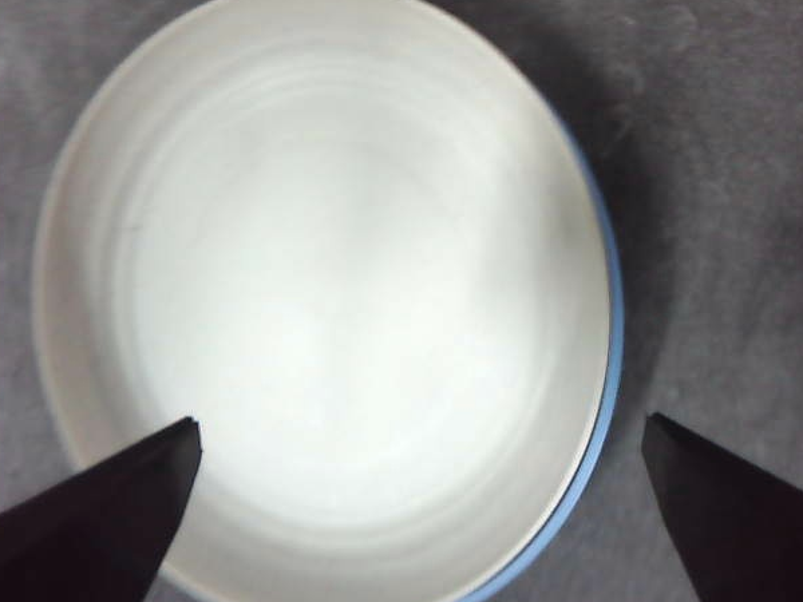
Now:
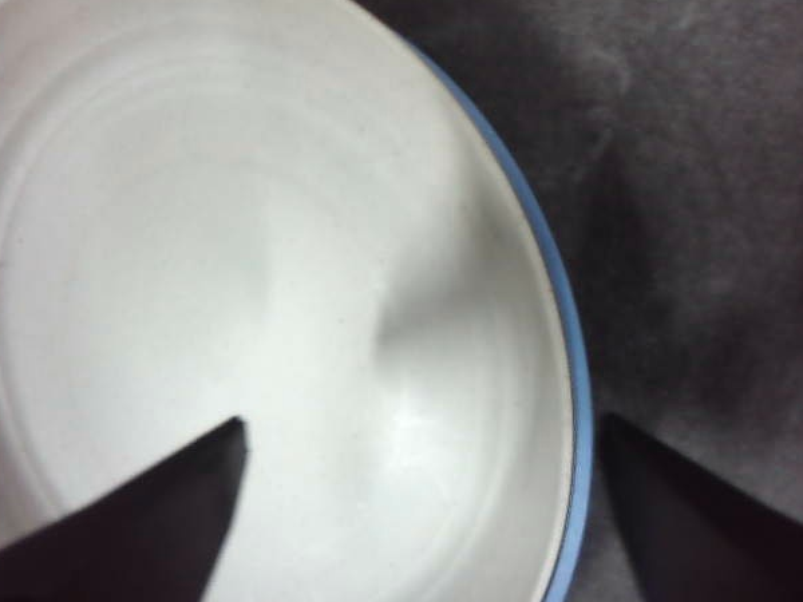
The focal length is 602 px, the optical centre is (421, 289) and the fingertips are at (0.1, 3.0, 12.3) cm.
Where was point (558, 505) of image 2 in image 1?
[597, 382]
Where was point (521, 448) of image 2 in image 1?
[565, 351]
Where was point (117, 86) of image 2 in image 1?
[256, 85]
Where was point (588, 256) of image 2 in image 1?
[613, 210]
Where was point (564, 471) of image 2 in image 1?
[601, 358]
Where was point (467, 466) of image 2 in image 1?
[522, 372]
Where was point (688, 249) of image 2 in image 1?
[685, 202]
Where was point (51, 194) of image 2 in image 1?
[186, 172]
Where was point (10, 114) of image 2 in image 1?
[162, 107]
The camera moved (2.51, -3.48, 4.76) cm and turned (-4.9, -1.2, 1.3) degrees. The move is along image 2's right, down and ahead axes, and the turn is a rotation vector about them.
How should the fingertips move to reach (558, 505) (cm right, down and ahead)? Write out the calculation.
Same point in image 1: (597, 382)
Lens distortion: small
With the camera's turn undone = (597, 382) rotated by (4.9, 1.2, -1.3) degrees = (611, 326)
Shift in y = 326 - 505 = -179 px
Pixels from centre = 326 - 289 = 37 px
Depth = (focal length * move down - pixels from centre * move ahead) / shift = (602 * (-3.48) - 37 * 4.76) / (-179) = (-2094.96 - 176.12) / (-179) = -2271.08 / (-179) = 12.7 cm
Right of the camera = (x - centre x) * depth / focal length = (558 - 421) * 12.7 / 602 = 2.9 cm
Down from the camera = (y - centre y) * depth / focal length = (505 - 289) * 12.7 / 602 = 4.6 cm
From the fingertips = (right, down, depth) - fingertips = (2.9, 4.6, 12.7) - (0.1, 3.0, 12.3) = (2.8, 1.6, 0.4) cm
Would the fingertips close on that exact spot? maybe
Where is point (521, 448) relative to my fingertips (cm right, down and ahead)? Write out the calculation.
Same point in image 1: (565, 351)
Lens distortion: small
With the camera's turn undone = (565, 351) rotated by (4.9, 1.2, -1.3) degrees = (578, 296)
Shift in y = 296 - 448 = -152 px
Pixels from centre = 296 - 289 = 7 px
Depth = (focal length * move down - pixels from centre * move ahead) / shift = (602 * (-3.48) - 7 * 4.76) / (-152) = (-2094.96 - 33.32) / (-152) = -2128.28 / (-152) = 14.0 cm
Right of the camera = (x - centre x) * depth / focal length = (521 - 421) * 14.0 / 602 = 2.3 cm
Down from the camera = (y - centre y) * depth / focal length = (448 - 289) * 14.0 / 602 = 3.7 cm
From the fingertips = (right, down, depth) - fingertips = (2.3, 3.7, 14.0) - (0.1, 3.0, 12.3) = (2.2, 0.7, 1.7) cm
Would the fingertips close on that exact spot? maybe
